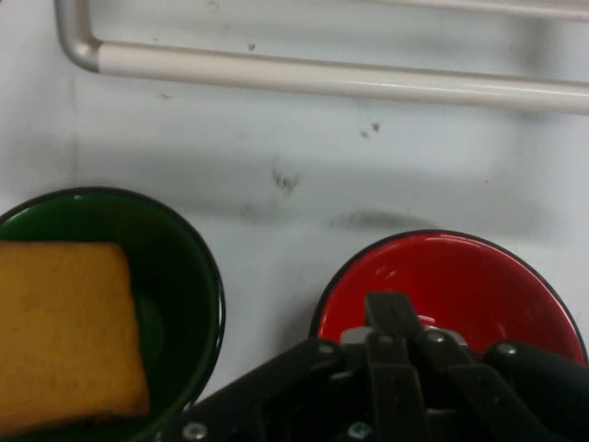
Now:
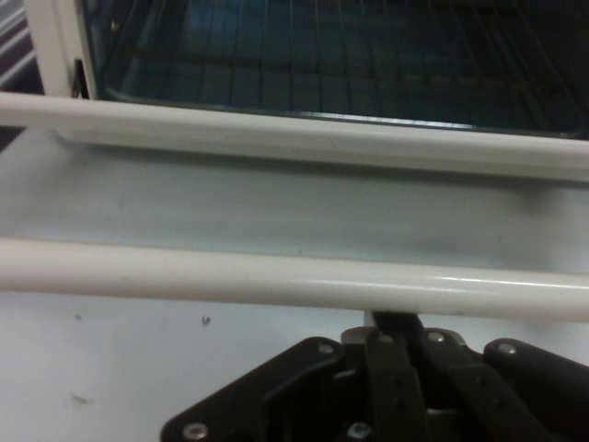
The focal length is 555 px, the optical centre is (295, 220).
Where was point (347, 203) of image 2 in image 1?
out of view
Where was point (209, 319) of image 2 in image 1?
[253, 47]
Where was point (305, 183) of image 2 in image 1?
out of view
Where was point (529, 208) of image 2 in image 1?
out of view
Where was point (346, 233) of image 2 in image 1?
out of view
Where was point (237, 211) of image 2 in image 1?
out of view
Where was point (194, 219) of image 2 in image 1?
out of view
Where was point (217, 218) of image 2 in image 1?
out of view
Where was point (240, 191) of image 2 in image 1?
out of view
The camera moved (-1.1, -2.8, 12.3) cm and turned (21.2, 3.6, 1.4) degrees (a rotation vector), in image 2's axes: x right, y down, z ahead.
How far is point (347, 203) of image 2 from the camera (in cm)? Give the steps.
In image 1: out of view, so can't triangulate
Depth: about 43.9 cm
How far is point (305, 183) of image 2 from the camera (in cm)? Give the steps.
In image 1: out of view, so can't triangulate
Depth: about 45.0 cm
